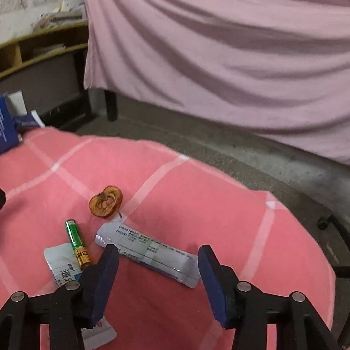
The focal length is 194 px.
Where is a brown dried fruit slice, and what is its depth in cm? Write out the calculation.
Location: (105, 205)
Endpoints: (92, 214), (122, 191)
Size in the image = √((122 − 92)² + (214 − 191)²) = 38 px
Actual size ≈ 3.0 cm
Distance = focal length × actual size / size in the image = 194 × 3.0 / 38 = 15.3 cm
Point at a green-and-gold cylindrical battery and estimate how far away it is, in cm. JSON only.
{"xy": [75, 243], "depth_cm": 13.3}
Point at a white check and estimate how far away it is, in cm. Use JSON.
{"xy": [189, 190], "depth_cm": 16.7}
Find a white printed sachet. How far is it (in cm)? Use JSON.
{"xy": [148, 253], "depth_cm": 12.9}
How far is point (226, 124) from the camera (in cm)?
76.6
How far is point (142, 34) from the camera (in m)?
0.645
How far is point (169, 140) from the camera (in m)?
1.089
